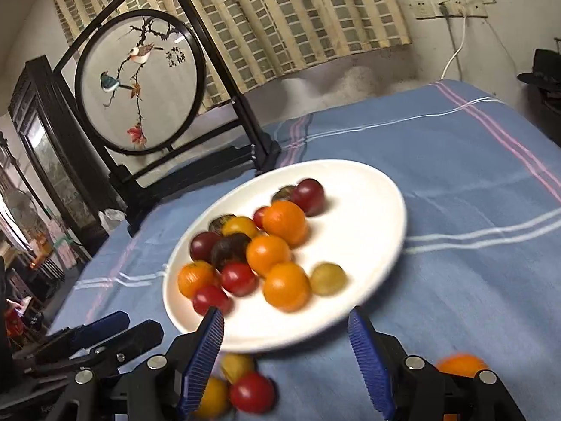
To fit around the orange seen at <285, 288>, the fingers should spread four centimetres.
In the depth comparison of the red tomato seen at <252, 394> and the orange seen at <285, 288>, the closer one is the red tomato.
